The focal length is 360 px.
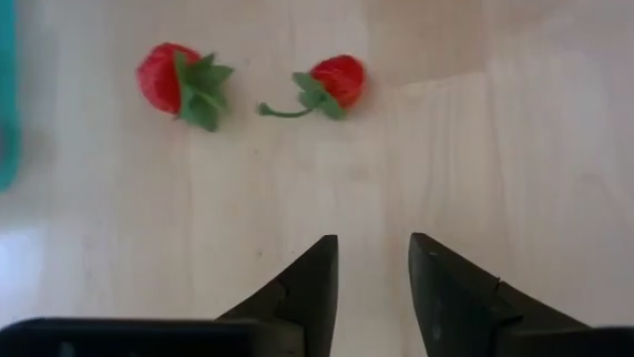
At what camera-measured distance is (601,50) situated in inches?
5.08

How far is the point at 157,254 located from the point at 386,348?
0.115 m

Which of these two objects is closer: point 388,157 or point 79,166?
point 388,157

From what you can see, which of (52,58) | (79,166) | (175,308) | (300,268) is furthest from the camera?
(52,58)

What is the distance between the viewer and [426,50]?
15.0 centimetres

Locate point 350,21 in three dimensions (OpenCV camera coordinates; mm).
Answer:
(16, -71, 164)

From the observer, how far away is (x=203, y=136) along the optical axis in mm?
179

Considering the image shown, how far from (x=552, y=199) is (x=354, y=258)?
77 mm

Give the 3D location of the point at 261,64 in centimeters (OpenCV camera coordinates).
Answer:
(-2.7, -5.4, 17.5)

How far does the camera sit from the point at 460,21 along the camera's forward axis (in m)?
0.148

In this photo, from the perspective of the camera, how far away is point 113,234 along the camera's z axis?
0.186 meters

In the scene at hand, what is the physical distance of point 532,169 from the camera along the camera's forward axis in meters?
0.130

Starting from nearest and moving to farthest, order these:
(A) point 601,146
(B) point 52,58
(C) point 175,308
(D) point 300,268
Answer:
(D) point 300,268 → (A) point 601,146 → (C) point 175,308 → (B) point 52,58

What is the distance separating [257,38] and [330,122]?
0.195 ft

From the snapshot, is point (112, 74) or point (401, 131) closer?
point (401, 131)

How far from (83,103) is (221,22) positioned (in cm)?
9.4

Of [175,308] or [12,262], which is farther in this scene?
[12,262]

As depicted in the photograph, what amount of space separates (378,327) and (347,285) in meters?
0.020

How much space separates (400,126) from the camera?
149mm

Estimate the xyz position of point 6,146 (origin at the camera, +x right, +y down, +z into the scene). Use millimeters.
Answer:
(-179, -18, 214)

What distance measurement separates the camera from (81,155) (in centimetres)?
20.2

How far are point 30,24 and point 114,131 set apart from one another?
0.347 feet

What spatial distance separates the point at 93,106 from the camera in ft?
0.675
